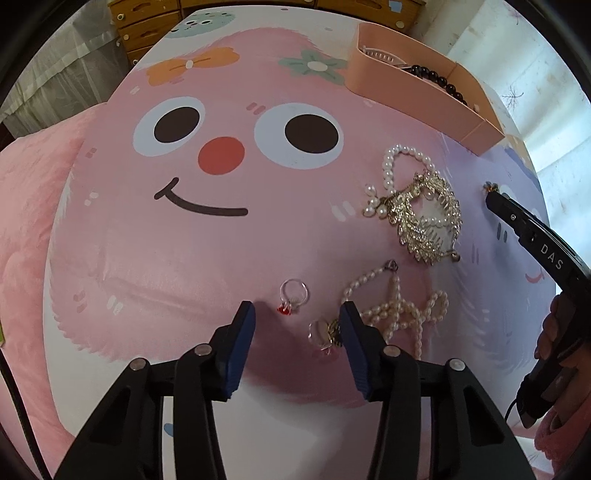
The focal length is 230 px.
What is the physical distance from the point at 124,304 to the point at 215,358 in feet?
0.322

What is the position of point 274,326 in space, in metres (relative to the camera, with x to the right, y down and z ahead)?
(-0.012, 0.045, 0.129)

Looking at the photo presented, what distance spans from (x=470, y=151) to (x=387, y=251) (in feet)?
0.601

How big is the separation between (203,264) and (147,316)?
0.173 ft

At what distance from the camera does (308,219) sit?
0.144m

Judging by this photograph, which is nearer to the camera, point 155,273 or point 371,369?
point 371,369

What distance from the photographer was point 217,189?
0.141 meters

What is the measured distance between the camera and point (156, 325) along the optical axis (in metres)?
0.120

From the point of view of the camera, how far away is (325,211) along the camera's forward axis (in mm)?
146

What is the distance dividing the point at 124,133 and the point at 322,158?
180 millimetres

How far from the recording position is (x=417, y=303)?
0.140 m

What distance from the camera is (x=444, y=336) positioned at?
13.8 cm

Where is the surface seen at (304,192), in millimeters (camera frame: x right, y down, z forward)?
(7, -38, 147)

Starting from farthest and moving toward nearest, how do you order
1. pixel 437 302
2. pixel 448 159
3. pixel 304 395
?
1. pixel 448 159
2. pixel 437 302
3. pixel 304 395

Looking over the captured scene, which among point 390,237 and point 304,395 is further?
point 390,237

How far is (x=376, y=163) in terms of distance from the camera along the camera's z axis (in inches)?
6.26

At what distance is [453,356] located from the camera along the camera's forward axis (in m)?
0.136

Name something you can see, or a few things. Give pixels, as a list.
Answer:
- pearl necklace [399,308]
- gold pendant [336,332]
- red-stone ring [293,293]
- pearl bracelet [424,214]
